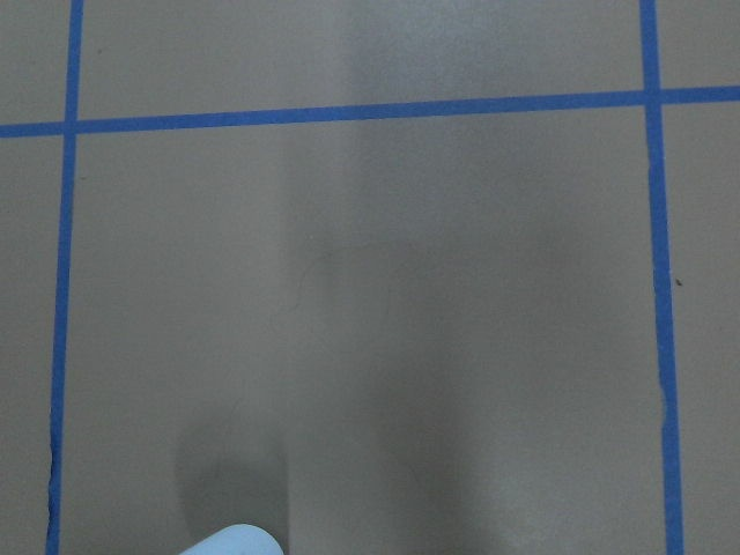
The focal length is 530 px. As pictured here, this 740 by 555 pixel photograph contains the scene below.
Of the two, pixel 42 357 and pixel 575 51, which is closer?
pixel 575 51

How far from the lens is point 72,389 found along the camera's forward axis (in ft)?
1.235

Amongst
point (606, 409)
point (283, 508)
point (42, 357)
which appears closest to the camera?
point (606, 409)

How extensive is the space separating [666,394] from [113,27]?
45.5 centimetres

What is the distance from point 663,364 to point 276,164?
0.919ft

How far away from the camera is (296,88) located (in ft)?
1.214

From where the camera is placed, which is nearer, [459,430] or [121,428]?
[459,430]

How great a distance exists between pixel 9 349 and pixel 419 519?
312 mm

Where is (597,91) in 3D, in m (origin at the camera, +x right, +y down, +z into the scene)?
(0.146, -0.118, 0.343)

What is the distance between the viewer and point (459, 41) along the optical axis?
1.172 feet

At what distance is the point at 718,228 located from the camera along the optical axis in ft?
1.075

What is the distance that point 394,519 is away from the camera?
1.119 feet

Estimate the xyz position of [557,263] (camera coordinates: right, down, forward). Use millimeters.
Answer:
(119, -8, 339)

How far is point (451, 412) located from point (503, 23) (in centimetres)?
25.8

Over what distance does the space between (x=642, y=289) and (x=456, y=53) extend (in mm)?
195

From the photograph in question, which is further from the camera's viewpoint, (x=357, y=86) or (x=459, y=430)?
(x=357, y=86)

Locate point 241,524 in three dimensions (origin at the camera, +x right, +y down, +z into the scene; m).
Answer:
(-0.084, 0.163, 0.348)

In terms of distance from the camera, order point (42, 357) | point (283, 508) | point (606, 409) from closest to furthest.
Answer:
1. point (606, 409)
2. point (283, 508)
3. point (42, 357)

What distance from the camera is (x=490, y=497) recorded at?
0.335m

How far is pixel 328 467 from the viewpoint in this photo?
1.145 ft

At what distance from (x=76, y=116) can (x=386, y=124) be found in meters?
0.229

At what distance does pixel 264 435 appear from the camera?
356mm

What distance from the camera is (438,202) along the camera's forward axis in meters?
0.352
